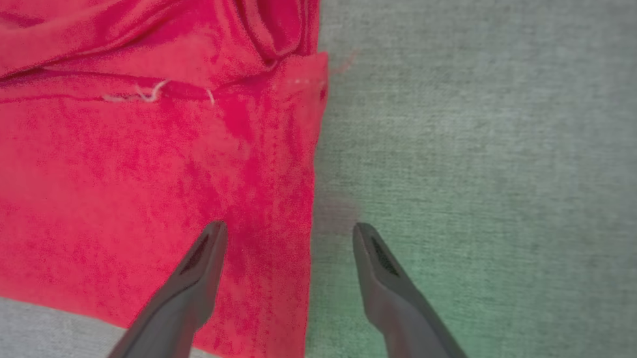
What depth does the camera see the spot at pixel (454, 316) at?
112 millimetres.

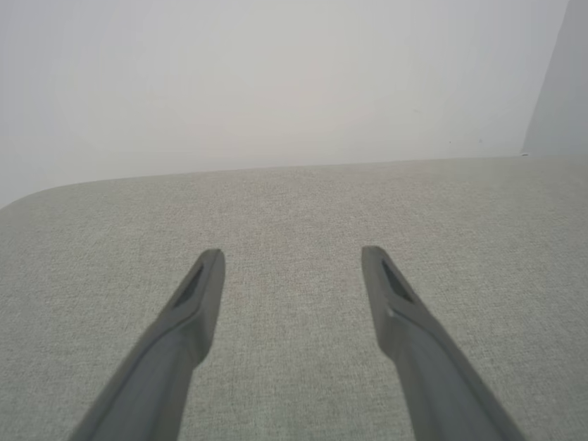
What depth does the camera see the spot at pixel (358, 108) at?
646 millimetres.

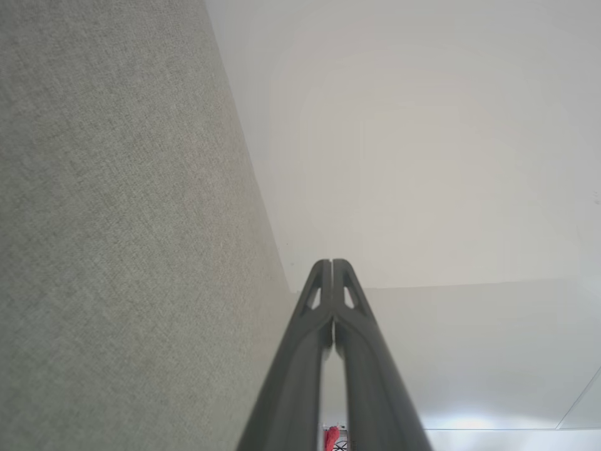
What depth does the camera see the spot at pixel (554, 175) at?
468 millimetres.

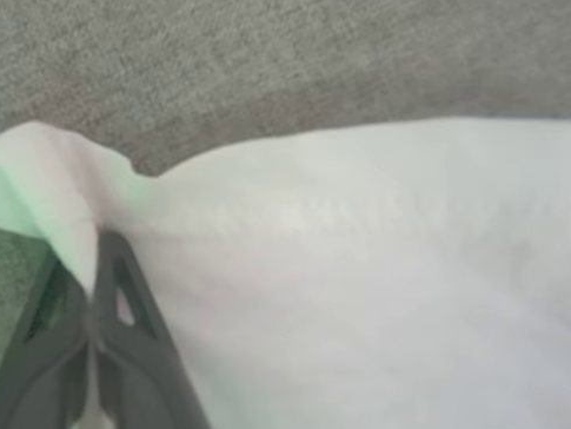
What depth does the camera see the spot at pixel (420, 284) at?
105 millimetres.

